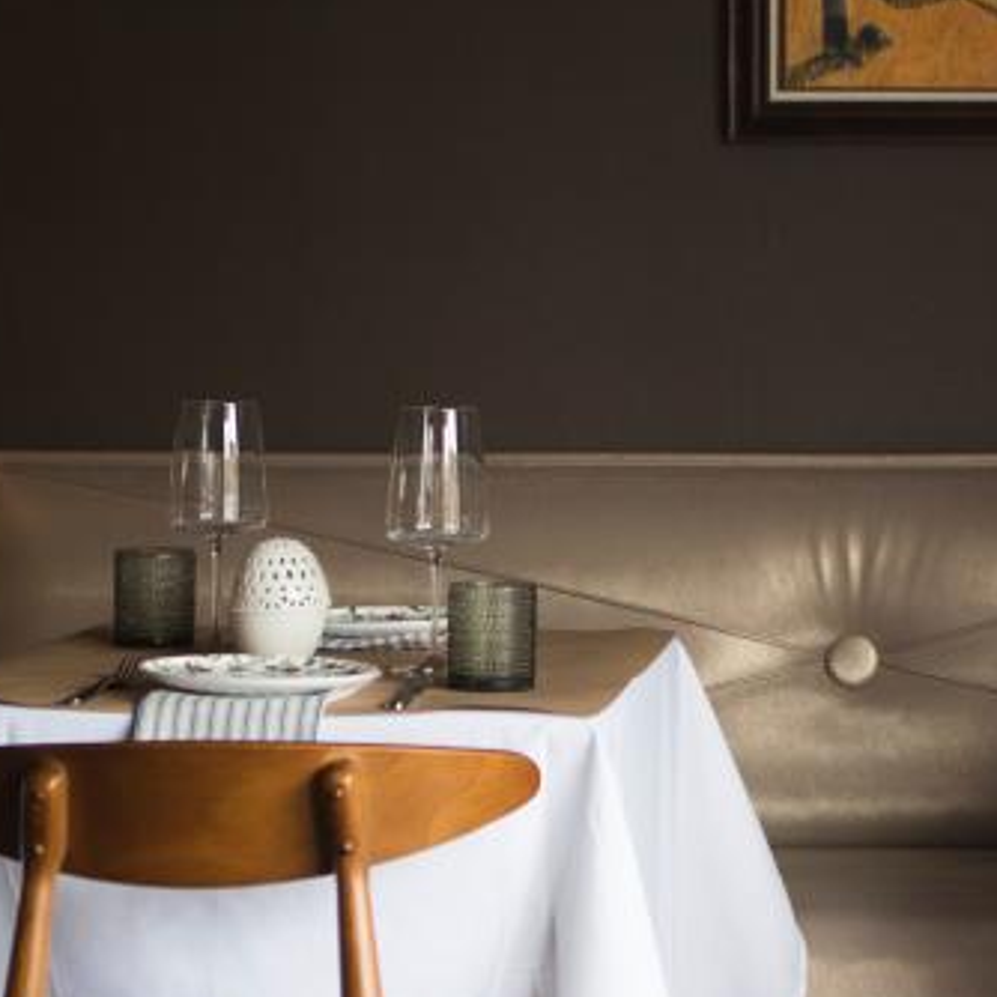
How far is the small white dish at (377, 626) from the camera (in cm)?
322.5
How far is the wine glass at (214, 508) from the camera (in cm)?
311.7
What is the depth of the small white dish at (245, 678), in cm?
287.9
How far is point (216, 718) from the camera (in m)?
2.73
